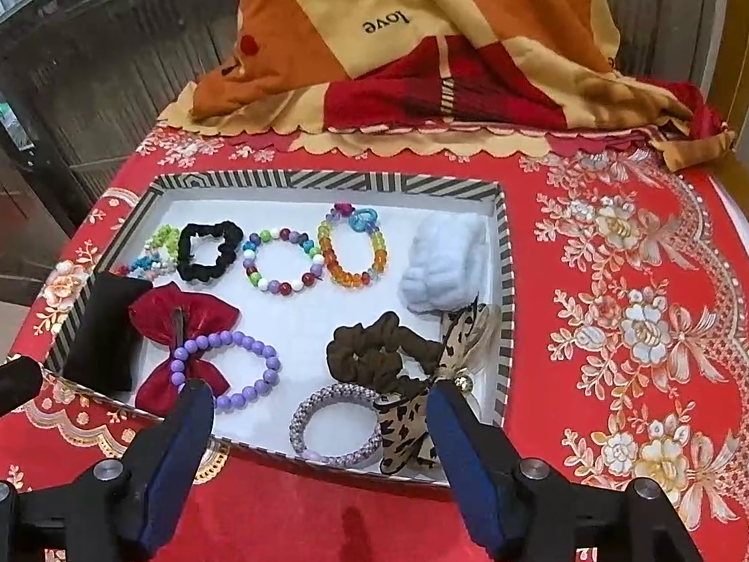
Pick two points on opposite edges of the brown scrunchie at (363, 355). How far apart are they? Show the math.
Real span ≈ 6.8 cm
Opposite edges: (334, 338), (436, 366)
Span in the image = sqrt((436 - 334)^2 + (366 - 338)^2) = 106 px
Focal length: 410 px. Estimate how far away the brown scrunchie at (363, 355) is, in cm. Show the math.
Depth = focal length * real span / span in the image = 410 * 6.8 / 106 = 26.3 cm
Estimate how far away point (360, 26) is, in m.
0.44
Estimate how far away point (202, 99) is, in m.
0.50
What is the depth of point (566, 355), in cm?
24.0
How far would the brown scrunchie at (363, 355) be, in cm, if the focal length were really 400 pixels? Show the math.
Depth = focal length * real span / span in the image = 400 * 6.8 / 106 = 25.7 cm
